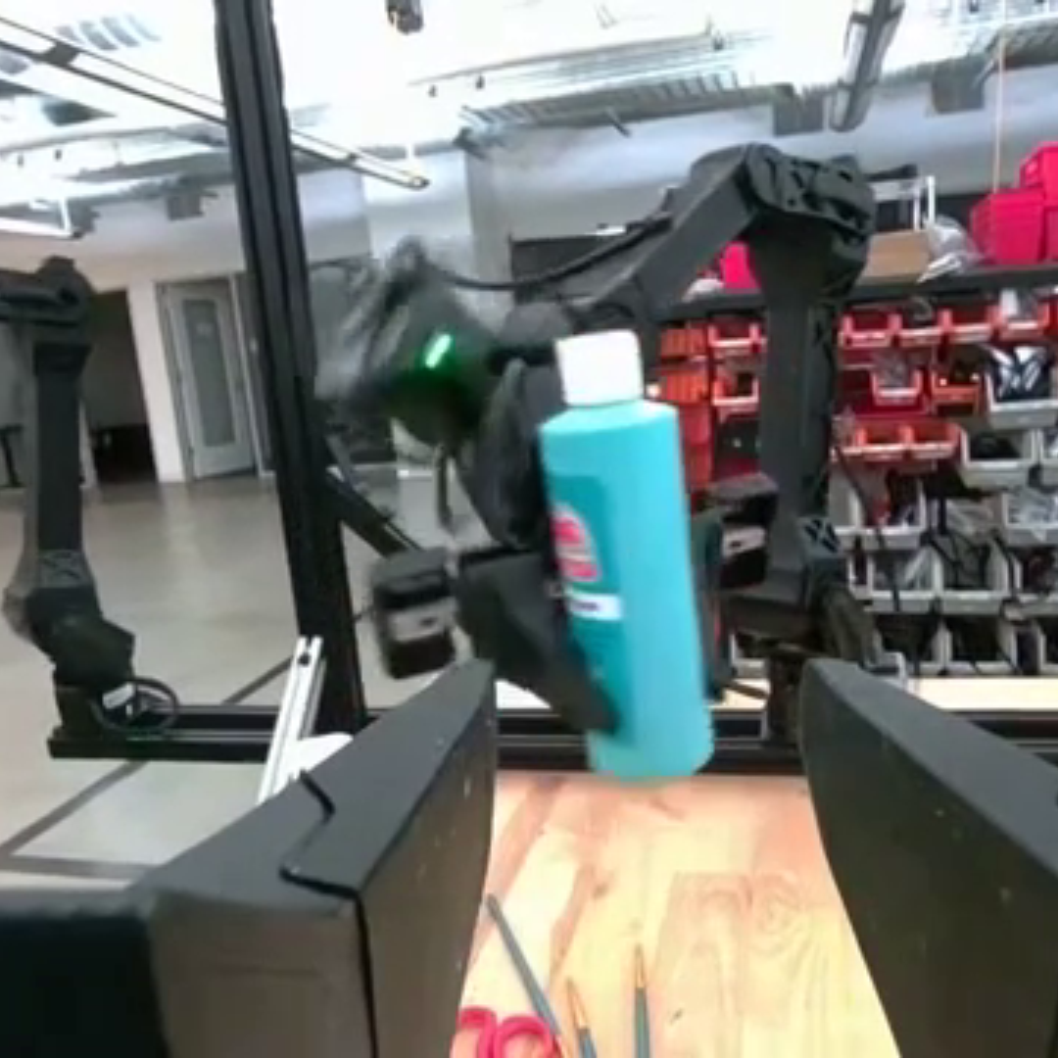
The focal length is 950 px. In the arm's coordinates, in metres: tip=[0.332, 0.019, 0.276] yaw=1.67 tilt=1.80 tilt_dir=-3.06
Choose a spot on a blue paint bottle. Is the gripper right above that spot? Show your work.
Blue paint bottle: at (612, 439)
Where the gripper would land: below the image
Offset right in the image ≈ 0.011 m
Offset up in the image ≈ 0.232 m
Image right, in the arm's axes = (cos(yaw), sin(yaw)) = (cos(1.67), sin(1.67)) = (-0.099, 0.995)
Image up, in the arm's axes = (-sin(yaw), cos(yaw)) = (-0.995, -0.099)
Move = offset right · image right + offset up · image up = 0.011 · (-0.099, 0.995) + 0.232 · (-0.995, -0.099) = (-0.232, -0.012) m
Target = tip + move = (0.332, 0.019) + (-0.232, -0.012) = (0.100, 0.007) m
Distance to move = √((-0.232)² + (-0.012)²) = 0.232 m
Lined up (within 0.02 m)? 0.232 ≥ 0.02, so no
